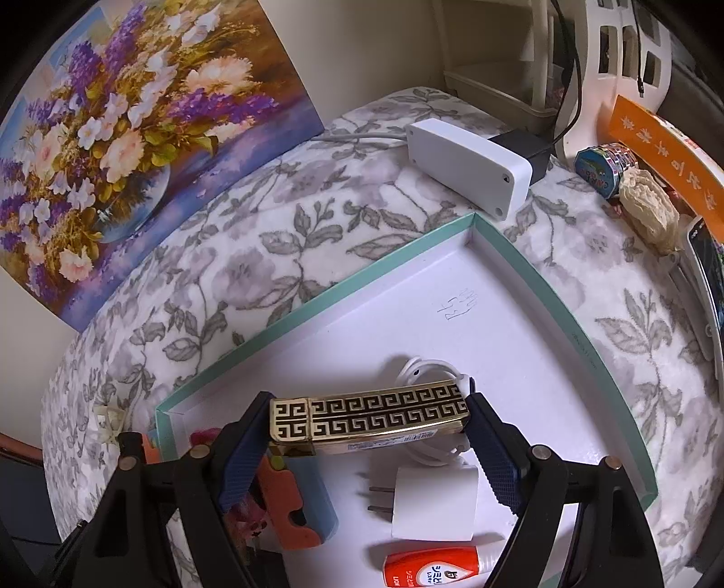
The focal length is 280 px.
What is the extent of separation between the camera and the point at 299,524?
0.12 metres

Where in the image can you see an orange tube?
[435, 566]

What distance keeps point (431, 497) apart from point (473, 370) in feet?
0.26

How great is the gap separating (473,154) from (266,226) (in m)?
0.20

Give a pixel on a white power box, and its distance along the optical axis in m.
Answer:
[471,168], 0.181 m

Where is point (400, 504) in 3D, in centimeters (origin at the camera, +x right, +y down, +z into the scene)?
(1.6, 9.1, 11.4)

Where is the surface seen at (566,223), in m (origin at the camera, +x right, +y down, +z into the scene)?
(0.168, -0.081, 0.181)

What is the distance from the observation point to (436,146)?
19.5 cm

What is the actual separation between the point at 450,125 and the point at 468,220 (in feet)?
0.34

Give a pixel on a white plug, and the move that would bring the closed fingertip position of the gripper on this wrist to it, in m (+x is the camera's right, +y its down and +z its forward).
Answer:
[435,502], offset (0.032, 0.053, -0.018)

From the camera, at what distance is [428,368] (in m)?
0.15

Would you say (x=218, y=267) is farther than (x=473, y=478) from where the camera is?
Yes

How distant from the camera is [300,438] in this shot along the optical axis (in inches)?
3.60

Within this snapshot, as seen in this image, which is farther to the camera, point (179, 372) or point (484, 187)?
point (179, 372)

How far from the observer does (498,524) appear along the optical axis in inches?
4.58

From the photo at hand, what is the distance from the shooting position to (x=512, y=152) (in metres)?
0.17

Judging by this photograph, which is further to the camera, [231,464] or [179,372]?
[179,372]

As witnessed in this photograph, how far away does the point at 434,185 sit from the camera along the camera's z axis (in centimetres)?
22.4

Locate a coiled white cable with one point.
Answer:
(426, 367)

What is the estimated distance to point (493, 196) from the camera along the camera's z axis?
182mm

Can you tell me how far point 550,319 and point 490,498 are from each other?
114mm
